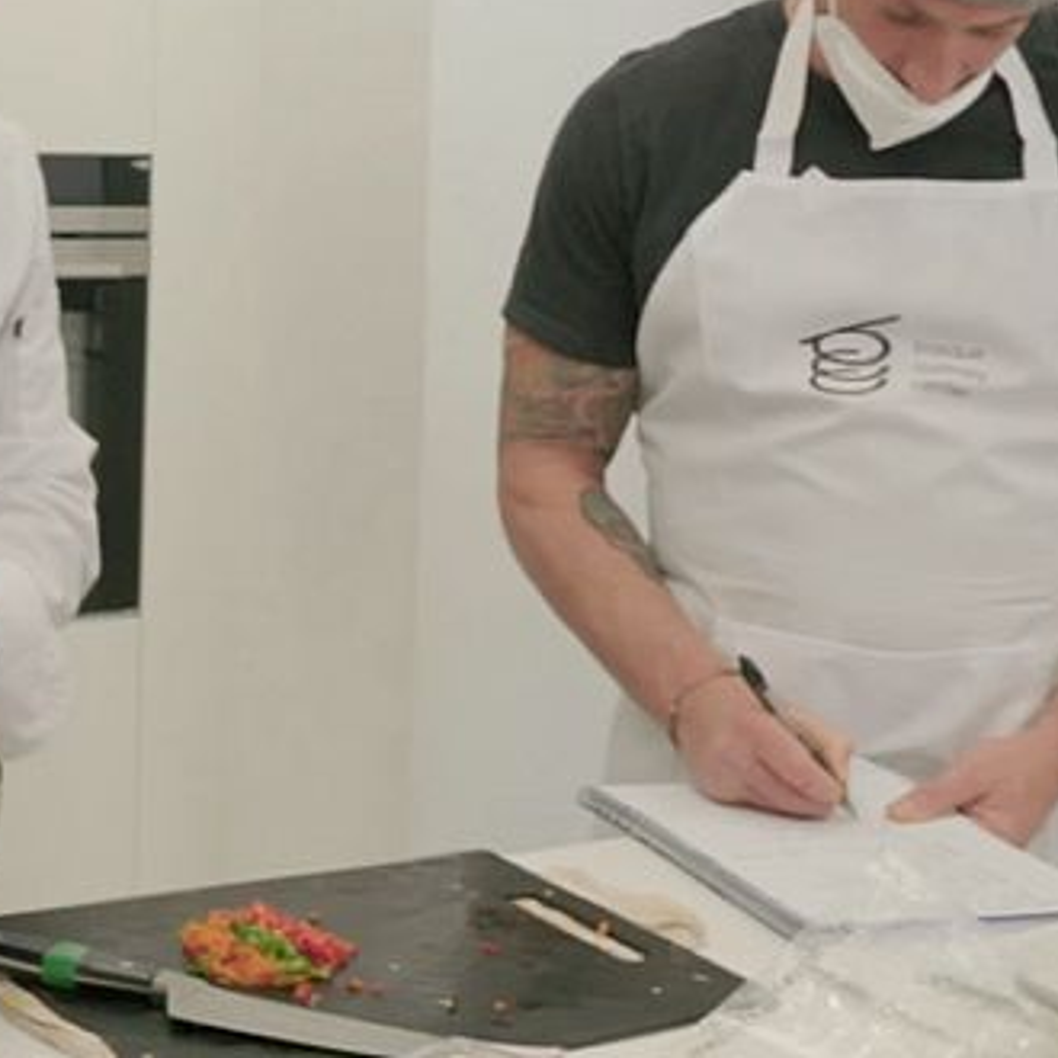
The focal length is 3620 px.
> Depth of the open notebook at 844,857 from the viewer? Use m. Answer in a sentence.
The camera sees the open notebook at 844,857 at a depth of 2.28 meters.
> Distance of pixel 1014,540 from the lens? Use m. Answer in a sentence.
Seen from the camera, pixel 1014,540 lies at a depth of 2.56 meters.
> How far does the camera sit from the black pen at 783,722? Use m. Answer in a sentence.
The picture puts the black pen at 783,722 at a depth of 2.39 meters.
